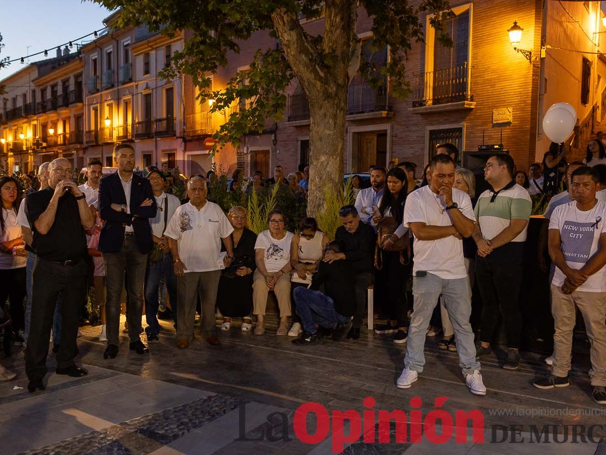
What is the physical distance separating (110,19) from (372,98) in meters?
22.8

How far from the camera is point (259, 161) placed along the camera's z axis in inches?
924

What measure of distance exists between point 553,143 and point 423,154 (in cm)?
356

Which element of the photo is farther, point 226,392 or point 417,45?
point 417,45

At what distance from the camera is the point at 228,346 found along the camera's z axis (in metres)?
6.19

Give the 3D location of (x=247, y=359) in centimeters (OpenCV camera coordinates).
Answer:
(-55, 129, 565)

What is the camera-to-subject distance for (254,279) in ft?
22.4

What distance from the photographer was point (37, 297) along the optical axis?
4911mm

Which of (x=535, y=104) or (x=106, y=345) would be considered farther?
(x=535, y=104)

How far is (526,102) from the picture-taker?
14.6m

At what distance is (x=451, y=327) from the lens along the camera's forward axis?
19.8 feet

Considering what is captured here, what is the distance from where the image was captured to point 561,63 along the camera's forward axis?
16.0m

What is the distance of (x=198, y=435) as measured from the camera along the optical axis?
12.7 feet

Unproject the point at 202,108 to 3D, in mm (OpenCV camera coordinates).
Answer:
(-4660, -5513, 26682)

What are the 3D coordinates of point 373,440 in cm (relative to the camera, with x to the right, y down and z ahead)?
(46, 139, 377)

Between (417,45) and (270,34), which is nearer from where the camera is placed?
(270,34)

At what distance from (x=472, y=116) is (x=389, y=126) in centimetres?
289

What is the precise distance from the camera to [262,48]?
71.5ft

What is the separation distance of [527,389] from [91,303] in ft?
16.8

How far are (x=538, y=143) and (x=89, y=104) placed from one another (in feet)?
98.3

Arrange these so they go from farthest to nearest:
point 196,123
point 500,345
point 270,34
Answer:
point 196,123 → point 270,34 → point 500,345

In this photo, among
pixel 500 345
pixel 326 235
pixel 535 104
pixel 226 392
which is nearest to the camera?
pixel 226 392

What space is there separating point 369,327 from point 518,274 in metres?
2.04
